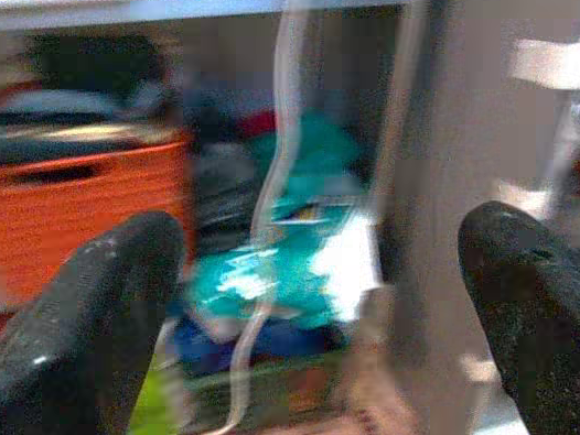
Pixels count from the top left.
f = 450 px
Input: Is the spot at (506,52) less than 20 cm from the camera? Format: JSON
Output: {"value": false}
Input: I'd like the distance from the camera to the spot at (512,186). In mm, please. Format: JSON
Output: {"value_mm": 469}
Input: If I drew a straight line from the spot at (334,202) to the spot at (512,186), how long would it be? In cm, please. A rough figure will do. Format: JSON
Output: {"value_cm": 27}
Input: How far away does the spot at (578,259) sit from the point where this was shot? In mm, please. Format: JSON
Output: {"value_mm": 73}
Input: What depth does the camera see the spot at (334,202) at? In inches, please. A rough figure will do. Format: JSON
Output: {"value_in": 27}
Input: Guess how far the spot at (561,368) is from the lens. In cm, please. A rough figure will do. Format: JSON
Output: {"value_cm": 7}
